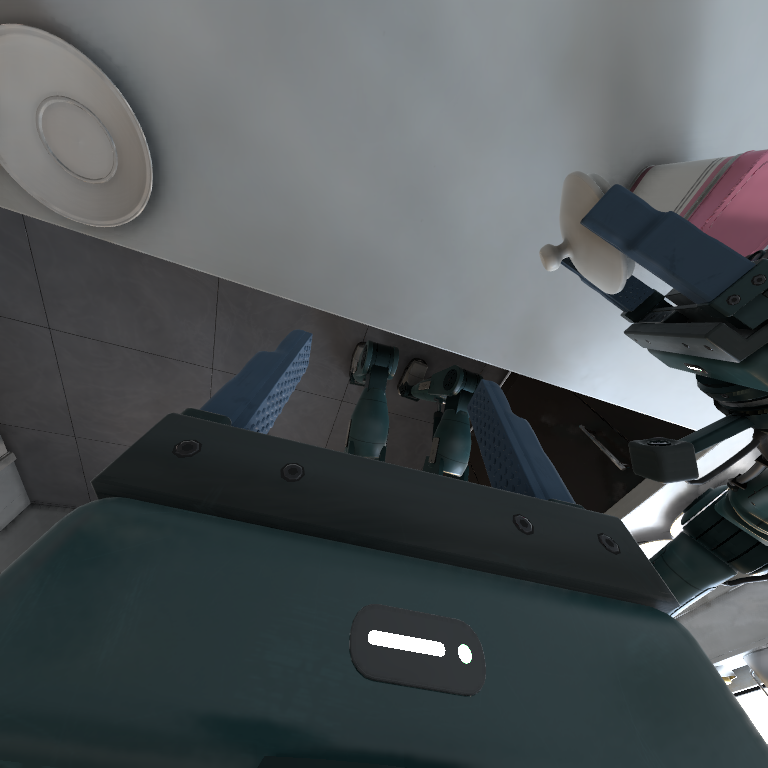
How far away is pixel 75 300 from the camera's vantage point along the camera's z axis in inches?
43.07

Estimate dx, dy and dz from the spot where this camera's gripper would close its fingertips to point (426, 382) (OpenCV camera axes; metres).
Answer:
(0.154, 0.001, 0.924)

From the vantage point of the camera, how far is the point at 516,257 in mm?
365

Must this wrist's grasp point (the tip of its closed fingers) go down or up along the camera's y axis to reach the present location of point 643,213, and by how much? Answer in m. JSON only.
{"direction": "up", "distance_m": 0.081}

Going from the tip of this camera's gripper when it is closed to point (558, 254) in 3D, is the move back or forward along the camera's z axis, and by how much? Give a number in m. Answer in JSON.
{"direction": "forward", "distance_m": 0.048}

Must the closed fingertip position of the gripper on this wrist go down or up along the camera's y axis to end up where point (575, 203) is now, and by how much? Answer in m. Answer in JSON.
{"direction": "up", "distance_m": 0.106}

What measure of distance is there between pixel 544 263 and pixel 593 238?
36 mm

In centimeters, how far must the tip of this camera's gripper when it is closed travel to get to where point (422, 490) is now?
9.5

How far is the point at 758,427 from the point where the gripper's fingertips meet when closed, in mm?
225

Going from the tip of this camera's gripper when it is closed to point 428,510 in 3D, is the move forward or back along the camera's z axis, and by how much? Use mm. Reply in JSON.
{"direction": "back", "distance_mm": 94}

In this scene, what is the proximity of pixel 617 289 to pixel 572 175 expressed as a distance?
0.08 meters

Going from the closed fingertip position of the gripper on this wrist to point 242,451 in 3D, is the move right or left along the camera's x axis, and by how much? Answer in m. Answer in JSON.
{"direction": "left", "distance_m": 0.034}

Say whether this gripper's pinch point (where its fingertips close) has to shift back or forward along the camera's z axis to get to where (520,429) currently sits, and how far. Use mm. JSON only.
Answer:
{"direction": "back", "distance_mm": 35}

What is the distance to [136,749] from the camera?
2.8 centimetres

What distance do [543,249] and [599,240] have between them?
38 millimetres

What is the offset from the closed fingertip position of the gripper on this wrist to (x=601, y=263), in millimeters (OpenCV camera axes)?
(131, -69, 27)

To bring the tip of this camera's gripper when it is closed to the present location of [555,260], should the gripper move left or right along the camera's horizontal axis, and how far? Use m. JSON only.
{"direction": "right", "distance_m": 0.115}

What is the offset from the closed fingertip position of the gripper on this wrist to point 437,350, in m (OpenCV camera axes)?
(0.242, -0.149, 1.172)

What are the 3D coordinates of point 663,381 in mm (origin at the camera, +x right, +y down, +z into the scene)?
(479, -4, 492)

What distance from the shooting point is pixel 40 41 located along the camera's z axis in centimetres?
23.1
